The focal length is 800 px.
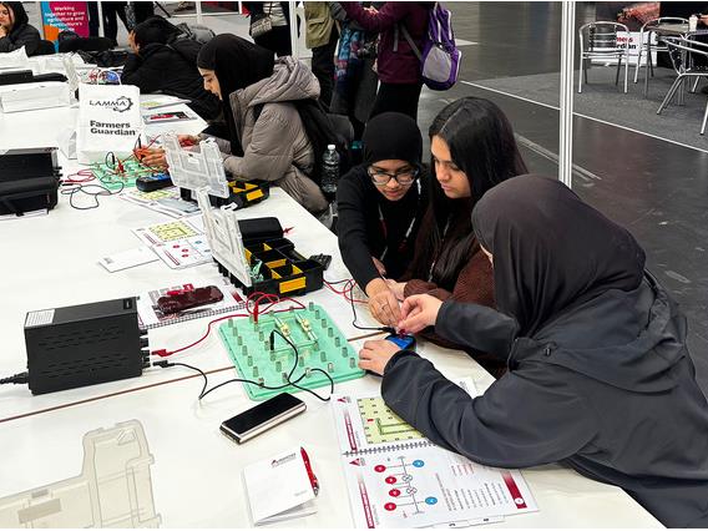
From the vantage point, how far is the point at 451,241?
6.99 feet

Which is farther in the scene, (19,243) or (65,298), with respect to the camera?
(19,243)

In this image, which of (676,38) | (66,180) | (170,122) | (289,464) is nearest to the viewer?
(289,464)

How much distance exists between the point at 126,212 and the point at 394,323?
4.26 feet

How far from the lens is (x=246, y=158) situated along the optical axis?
3074 mm

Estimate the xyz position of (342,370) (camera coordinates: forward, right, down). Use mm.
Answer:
(1721, -25, 226)

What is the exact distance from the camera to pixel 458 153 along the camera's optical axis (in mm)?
1953

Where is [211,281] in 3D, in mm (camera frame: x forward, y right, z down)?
(2222, -391, 43)

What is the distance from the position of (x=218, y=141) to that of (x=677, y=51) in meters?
6.34

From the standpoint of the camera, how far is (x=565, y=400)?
1.25 m

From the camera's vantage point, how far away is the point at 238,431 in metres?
1.50

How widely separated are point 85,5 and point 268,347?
825cm

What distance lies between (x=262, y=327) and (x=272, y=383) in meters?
0.25

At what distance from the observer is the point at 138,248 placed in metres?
2.47

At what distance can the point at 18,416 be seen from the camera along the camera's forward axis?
162 cm

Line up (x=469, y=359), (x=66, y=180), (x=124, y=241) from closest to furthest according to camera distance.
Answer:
(x=469, y=359) < (x=124, y=241) < (x=66, y=180)

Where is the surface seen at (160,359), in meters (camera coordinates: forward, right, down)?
(1.81, -0.43, 0.21)

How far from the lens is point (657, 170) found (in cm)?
551

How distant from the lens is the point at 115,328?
168 centimetres

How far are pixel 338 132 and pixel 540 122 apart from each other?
4103mm

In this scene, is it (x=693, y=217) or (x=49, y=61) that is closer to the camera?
(x=693, y=217)

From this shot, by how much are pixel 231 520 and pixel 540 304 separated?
24.3 inches

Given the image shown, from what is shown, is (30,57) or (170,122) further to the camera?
(30,57)
